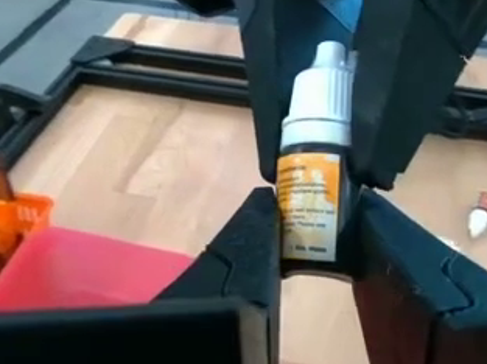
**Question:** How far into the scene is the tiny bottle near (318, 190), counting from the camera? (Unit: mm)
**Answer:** 95 mm

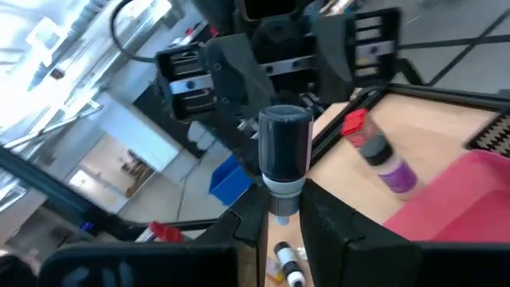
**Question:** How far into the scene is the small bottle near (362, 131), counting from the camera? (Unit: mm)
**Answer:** 504 mm

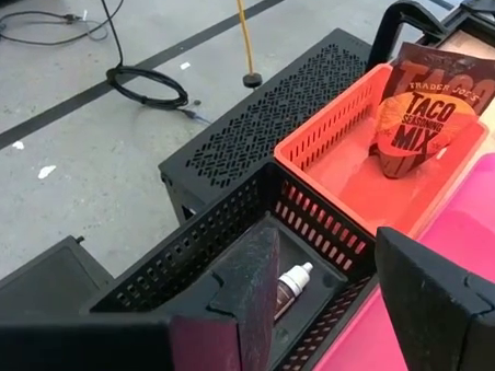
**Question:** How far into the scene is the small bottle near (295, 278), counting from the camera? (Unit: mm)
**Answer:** 247 mm

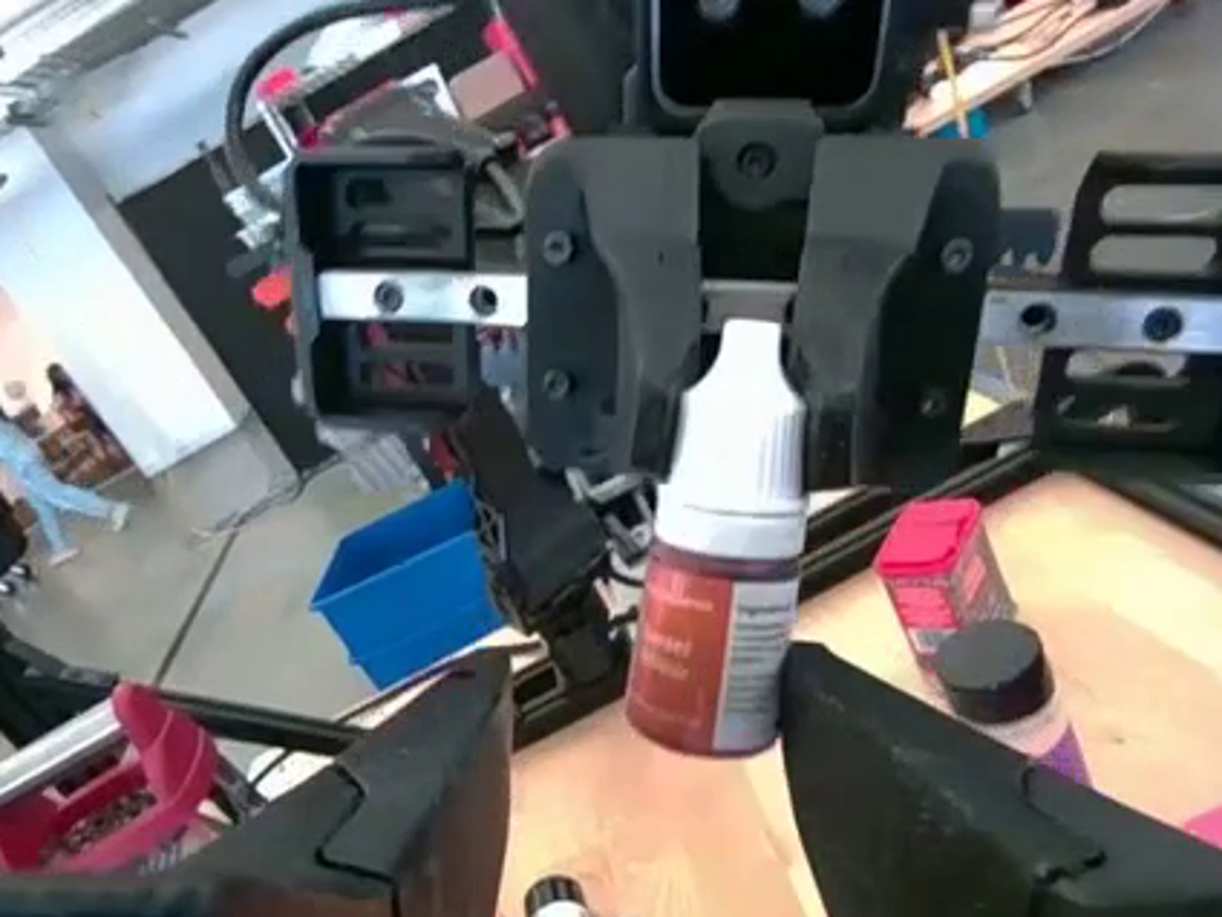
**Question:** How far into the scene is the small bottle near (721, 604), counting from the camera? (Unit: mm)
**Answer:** 103 mm

